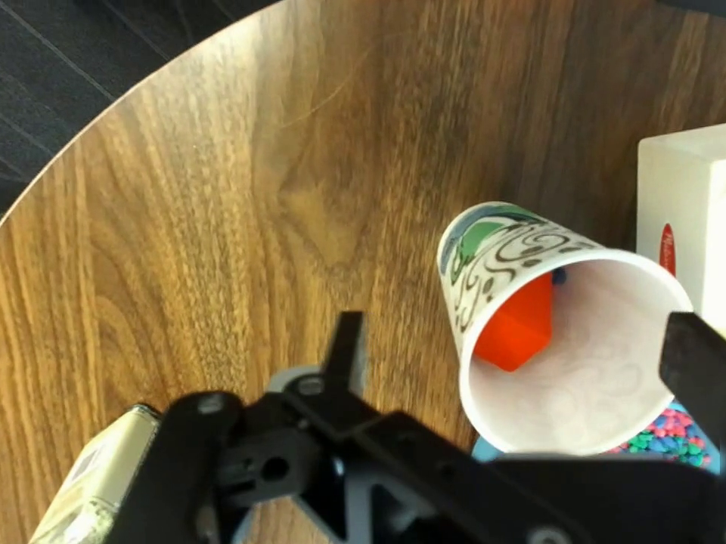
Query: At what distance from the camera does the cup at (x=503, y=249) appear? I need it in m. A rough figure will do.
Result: 0.22
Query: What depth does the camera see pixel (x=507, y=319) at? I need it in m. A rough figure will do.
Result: 0.22
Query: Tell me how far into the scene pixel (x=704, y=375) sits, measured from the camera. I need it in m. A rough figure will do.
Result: 0.13
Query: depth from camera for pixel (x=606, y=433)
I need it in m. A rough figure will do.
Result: 0.21
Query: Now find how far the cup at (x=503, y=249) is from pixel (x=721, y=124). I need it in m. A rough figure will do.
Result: 0.16
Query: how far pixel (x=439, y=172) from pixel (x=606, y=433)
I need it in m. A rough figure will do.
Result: 0.15
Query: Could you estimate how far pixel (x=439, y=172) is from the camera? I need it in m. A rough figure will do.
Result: 0.28
